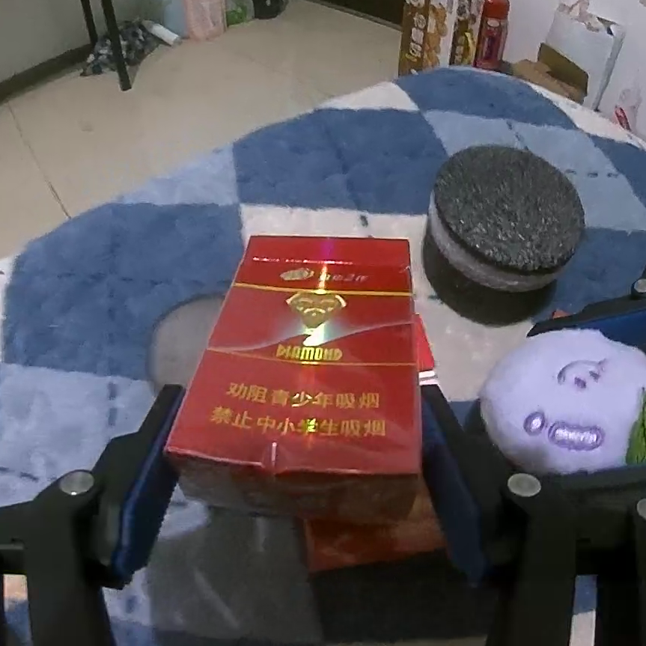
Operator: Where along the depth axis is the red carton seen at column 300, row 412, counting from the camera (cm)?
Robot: About 9 cm.
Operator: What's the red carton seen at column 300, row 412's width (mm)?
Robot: 51 mm, roughly.
